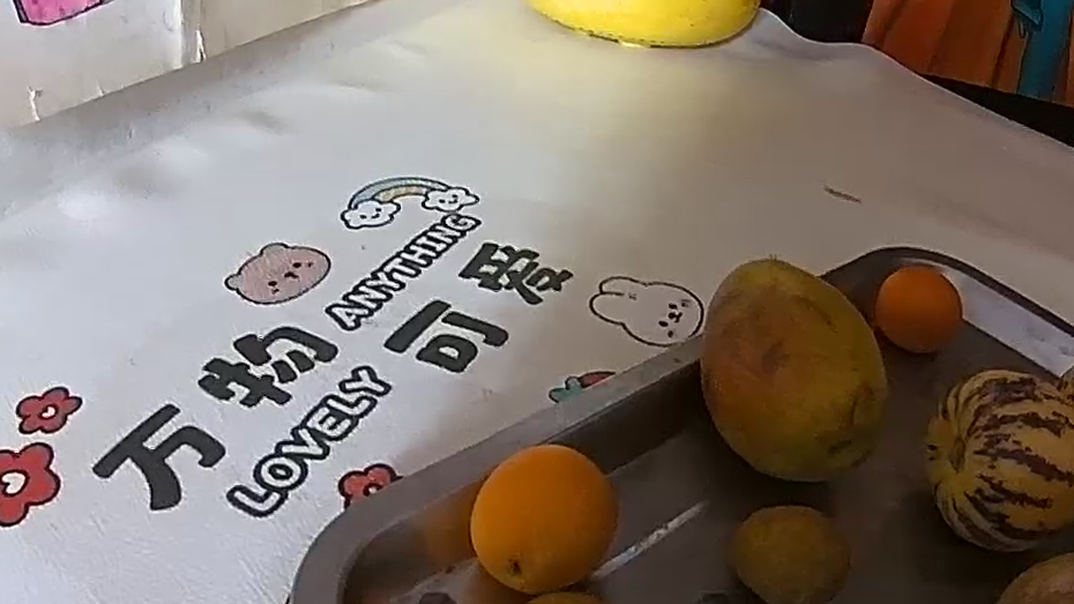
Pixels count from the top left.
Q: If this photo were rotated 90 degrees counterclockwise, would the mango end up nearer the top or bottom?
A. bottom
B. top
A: B
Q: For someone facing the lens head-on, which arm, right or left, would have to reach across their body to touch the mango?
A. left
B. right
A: B
